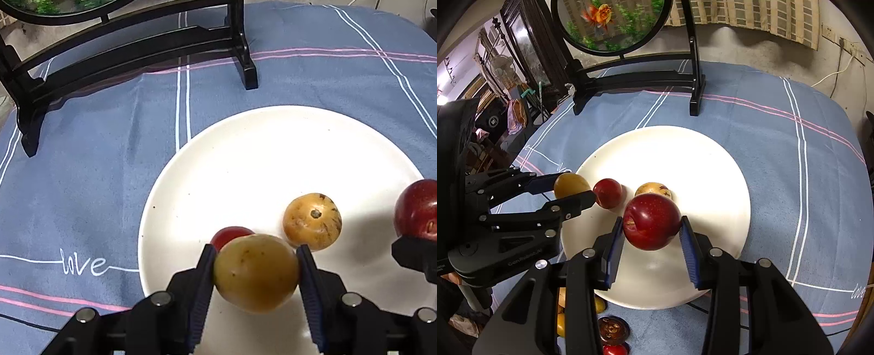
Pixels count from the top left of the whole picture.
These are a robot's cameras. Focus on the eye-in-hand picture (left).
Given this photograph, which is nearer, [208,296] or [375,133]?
[208,296]

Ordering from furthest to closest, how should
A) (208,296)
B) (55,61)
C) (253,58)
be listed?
1. (55,61)
2. (253,58)
3. (208,296)

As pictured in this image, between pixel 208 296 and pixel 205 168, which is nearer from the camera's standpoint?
pixel 208 296

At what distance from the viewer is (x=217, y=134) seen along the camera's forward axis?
9.41 inches

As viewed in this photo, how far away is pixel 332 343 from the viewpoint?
0.191 ft

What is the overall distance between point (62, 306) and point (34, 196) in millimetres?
148

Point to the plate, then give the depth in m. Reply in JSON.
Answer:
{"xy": [255, 153], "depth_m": 0.243}

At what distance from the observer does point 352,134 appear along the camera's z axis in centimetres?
22.6

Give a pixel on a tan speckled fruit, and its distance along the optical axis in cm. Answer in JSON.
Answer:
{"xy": [312, 221], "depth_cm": 17.8}

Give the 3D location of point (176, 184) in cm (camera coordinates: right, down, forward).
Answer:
(-3.7, 0.5, 22.2)

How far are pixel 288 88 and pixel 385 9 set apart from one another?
1001 millimetres

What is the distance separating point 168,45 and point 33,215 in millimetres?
281

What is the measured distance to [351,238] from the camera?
194 mm

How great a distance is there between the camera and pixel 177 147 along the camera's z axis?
0.907 feet

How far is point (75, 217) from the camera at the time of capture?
0.242m

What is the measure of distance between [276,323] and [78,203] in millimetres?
225

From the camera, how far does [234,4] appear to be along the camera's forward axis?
277 mm

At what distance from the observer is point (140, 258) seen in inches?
7.17

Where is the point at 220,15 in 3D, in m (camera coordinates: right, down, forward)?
(-0.006, -0.319, 0.437)

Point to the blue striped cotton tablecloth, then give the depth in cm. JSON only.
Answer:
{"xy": [78, 265], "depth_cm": 21.1}
